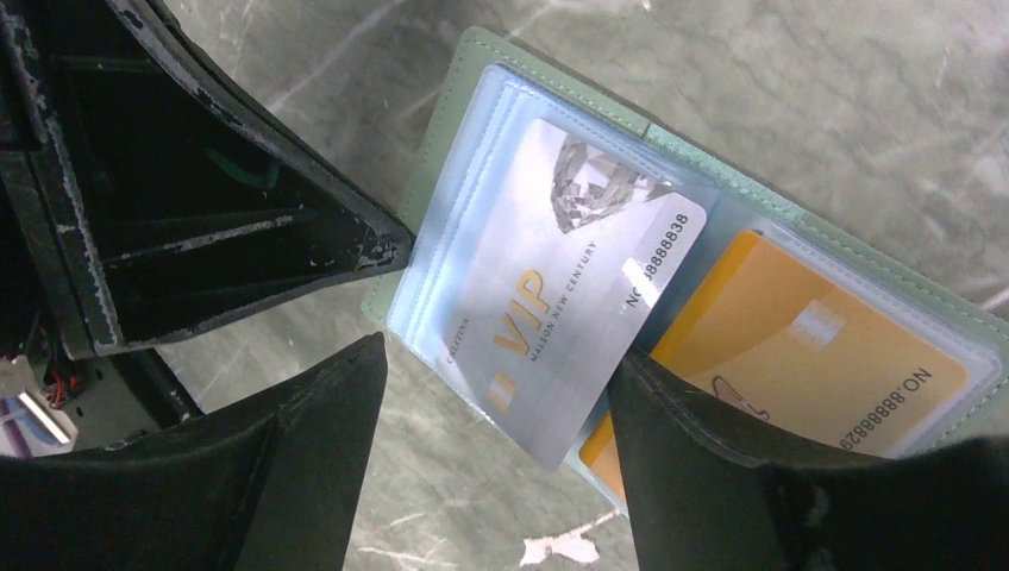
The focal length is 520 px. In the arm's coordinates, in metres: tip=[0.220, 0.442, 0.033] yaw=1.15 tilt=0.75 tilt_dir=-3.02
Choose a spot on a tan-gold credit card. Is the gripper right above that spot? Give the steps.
Tan-gold credit card: at (776, 339)
Spot straight below the gripper: (497, 345)
Gap right in the image ≈ 0.072 m
Gap up in the image ≈ 0.013 m
Image right, in the arm's axes = (cos(yaw), sin(yaw)) = (cos(1.15), sin(1.15)) = (0.408, 0.913)
Image up, in the arm's axes = (-sin(yaw), cos(yaw)) = (-0.913, 0.408)
Move = gap right × image right + gap up × image up = 0.072 × (0.408, 0.913) + 0.013 × (-0.913, 0.408) = (0.018, 0.071) m
Target = tip + move = (0.220, 0.442) + (0.018, 0.071) = (0.238, 0.513) m
Distance to move = √(0.018² + 0.071²) = 0.073 m
Lined up (within 0.02 m)? 0.073 ≥ 0.02, so no
